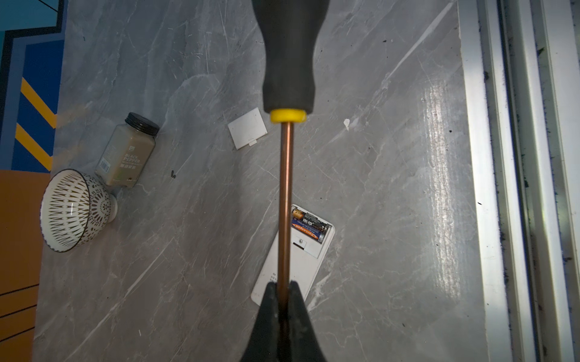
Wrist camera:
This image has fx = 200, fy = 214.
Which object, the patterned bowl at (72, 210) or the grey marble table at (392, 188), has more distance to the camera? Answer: patterned bowl
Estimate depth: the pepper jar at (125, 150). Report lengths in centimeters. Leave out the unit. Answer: 29.8
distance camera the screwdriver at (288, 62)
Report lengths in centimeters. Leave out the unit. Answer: 6.6
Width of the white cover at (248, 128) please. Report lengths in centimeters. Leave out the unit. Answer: 5.0
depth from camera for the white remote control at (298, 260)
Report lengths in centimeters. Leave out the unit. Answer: 23.4
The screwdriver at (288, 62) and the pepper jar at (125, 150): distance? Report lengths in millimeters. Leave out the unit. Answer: 328
